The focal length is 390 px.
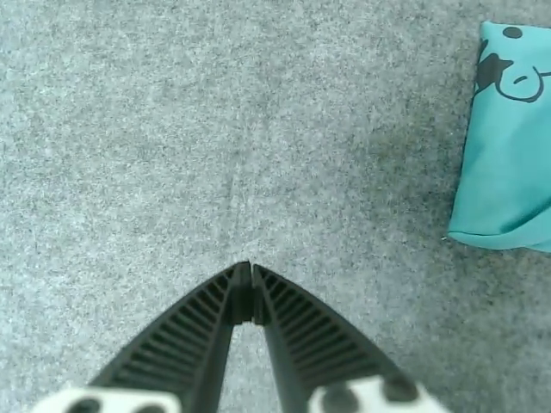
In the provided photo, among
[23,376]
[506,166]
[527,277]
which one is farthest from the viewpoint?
[23,376]

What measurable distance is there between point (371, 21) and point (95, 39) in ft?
0.654

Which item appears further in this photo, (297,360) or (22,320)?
(22,320)

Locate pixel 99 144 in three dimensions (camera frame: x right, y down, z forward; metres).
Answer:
(-0.127, -0.046, 0.284)

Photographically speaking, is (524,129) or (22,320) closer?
(524,129)

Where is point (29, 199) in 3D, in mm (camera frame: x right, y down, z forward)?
(-180, -6, 287)

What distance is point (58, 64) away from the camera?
0.289 m

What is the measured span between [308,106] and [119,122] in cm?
13.7

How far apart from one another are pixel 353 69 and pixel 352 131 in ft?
0.142

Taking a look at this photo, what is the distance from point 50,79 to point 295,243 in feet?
0.714

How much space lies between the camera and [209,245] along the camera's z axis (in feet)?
0.895

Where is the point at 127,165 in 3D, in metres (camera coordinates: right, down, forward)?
(-0.106, -0.030, 0.282)

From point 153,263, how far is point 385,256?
16.1 centimetres

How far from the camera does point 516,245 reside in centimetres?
22.1

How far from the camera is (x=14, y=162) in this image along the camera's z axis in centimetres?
28.9

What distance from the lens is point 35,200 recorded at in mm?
287

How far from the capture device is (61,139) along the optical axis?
0.941ft

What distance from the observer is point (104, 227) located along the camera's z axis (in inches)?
11.06

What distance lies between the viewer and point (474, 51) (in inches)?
10.40

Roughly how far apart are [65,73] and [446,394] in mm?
349

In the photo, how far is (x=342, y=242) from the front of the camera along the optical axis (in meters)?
0.266

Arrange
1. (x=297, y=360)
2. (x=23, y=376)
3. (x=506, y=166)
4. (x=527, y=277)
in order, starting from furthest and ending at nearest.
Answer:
(x=23, y=376) > (x=527, y=277) > (x=506, y=166) > (x=297, y=360)
